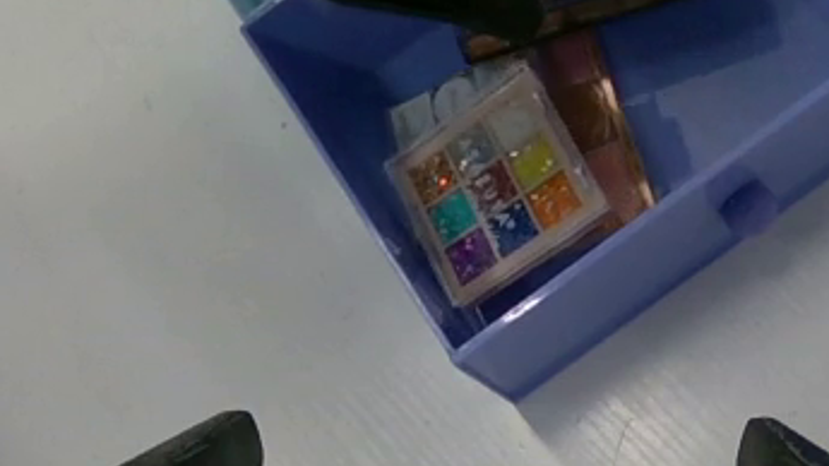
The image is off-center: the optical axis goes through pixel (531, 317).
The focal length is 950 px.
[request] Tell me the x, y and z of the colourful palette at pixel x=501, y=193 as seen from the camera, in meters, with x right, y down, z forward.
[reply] (-0.011, -0.047, 0.360)
